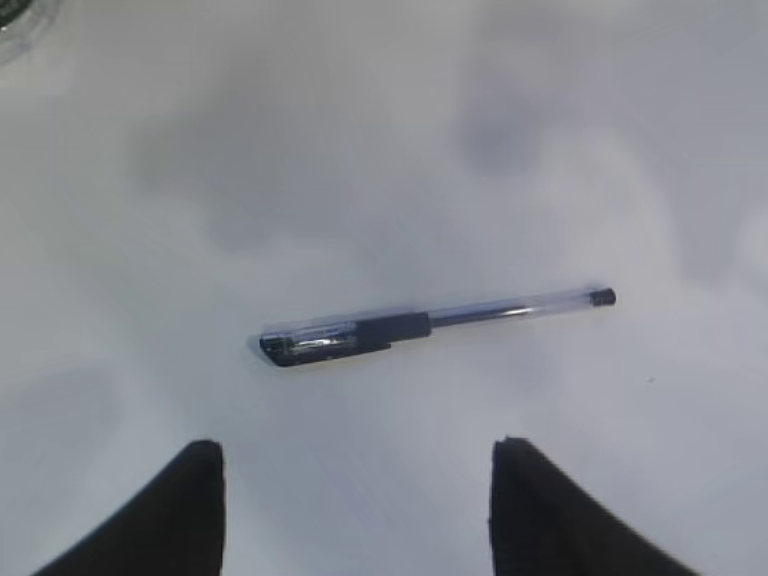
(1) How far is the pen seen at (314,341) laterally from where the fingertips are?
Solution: 1.6 cm to the left
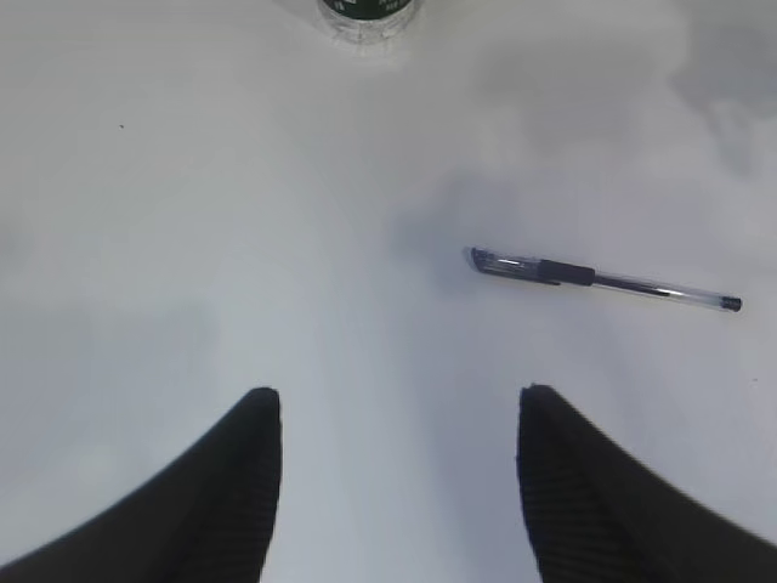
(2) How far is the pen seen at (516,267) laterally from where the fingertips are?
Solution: 6.7 cm to the right
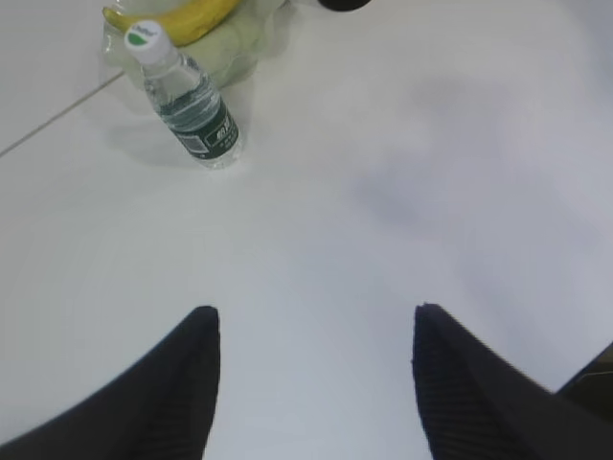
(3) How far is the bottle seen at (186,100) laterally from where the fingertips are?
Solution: 11.1 cm to the left
